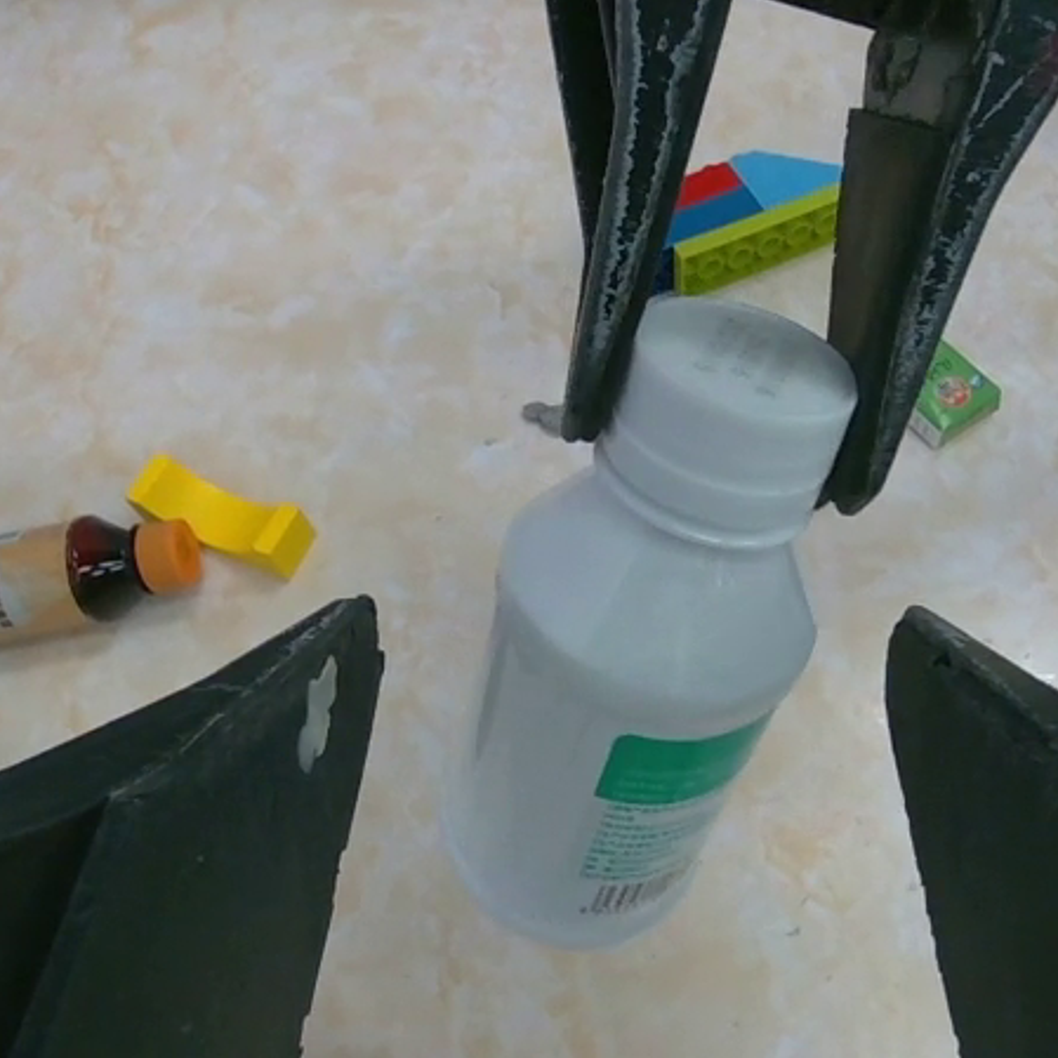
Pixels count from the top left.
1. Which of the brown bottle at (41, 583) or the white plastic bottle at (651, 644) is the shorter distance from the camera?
the white plastic bottle
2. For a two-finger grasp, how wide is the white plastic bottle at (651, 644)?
41mm
